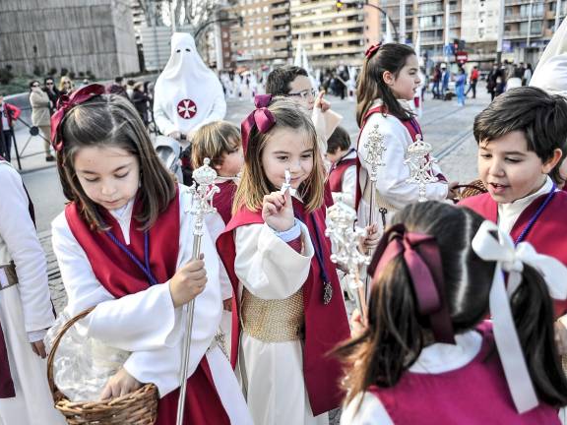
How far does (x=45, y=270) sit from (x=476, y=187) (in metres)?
2.05

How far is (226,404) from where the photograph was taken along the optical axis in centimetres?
178

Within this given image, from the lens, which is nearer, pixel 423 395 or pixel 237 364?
pixel 423 395

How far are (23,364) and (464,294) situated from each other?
214 cm

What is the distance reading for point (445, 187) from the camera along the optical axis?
107 inches

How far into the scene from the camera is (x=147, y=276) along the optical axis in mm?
1711

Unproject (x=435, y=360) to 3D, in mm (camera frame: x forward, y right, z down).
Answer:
(1099, 341, 332)

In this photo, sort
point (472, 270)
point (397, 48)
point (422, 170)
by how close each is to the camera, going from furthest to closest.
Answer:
point (397, 48) → point (422, 170) → point (472, 270)

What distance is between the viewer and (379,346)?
1.07 meters

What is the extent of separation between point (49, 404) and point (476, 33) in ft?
248

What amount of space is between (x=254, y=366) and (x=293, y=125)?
102 cm

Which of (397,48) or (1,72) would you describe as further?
(1,72)

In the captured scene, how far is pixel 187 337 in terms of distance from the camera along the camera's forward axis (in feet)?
5.19

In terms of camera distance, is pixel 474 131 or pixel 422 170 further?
pixel 422 170

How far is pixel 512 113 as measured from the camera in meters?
1.66

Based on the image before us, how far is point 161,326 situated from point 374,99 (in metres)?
2.27

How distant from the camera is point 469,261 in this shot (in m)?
1.06

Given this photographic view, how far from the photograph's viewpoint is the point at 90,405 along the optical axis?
1.33 m

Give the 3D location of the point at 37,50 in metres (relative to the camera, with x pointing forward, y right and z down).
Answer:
(26.76, -13.77, -9.07)

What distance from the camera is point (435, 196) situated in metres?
2.75

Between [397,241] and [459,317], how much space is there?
0.72 feet

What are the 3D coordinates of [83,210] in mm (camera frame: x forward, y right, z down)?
(1757, -735, -9)

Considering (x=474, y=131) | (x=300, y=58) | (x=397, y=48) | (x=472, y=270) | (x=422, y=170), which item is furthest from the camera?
(x=300, y=58)
